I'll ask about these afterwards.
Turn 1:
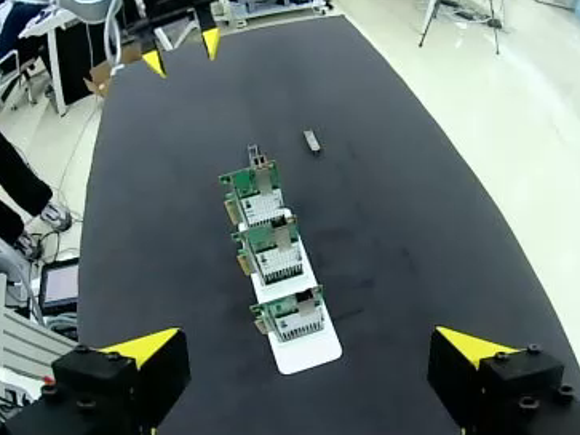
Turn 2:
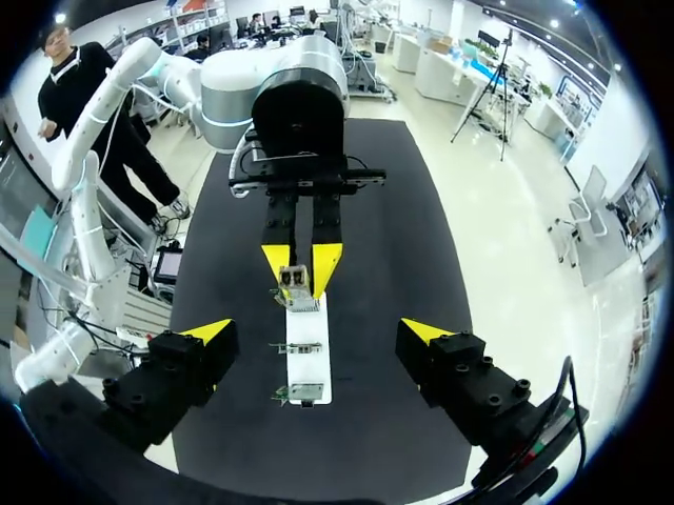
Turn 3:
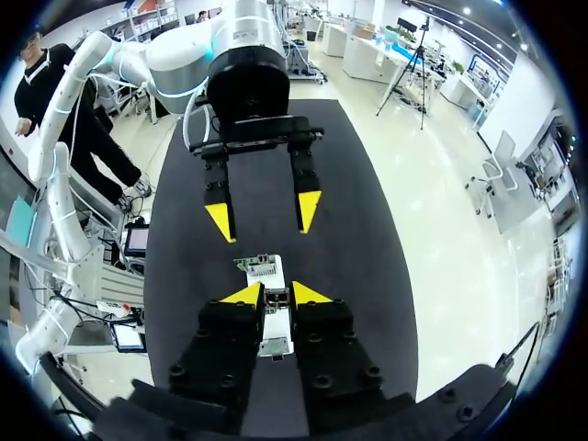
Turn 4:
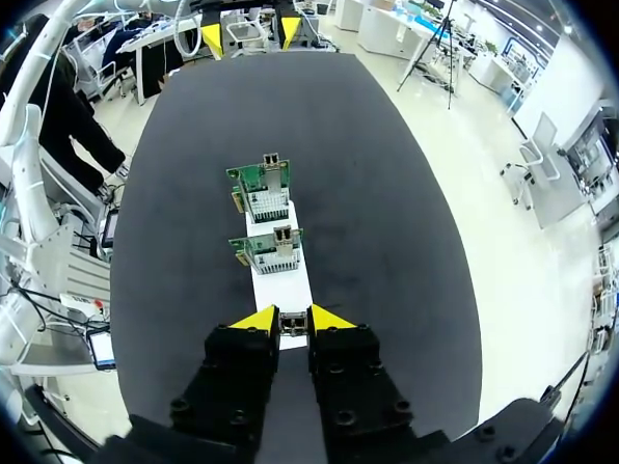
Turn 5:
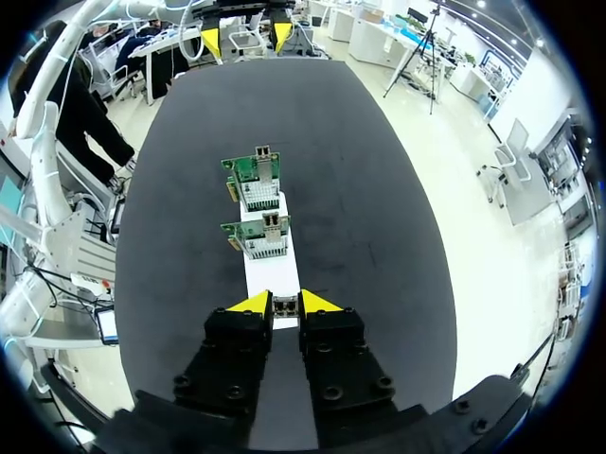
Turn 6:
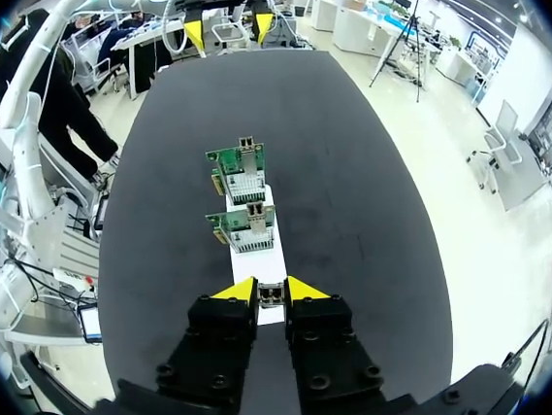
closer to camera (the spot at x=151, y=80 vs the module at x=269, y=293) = module at x=269, y=293
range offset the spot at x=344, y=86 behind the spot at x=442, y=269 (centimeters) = 22.7
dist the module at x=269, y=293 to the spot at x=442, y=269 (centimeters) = 37.2
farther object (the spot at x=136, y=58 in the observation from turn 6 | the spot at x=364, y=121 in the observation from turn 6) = spot at x=136, y=58 in the observation from turn 6
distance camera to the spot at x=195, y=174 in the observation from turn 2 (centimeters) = 170.5
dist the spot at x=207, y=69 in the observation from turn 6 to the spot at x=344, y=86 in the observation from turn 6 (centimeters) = 46.2
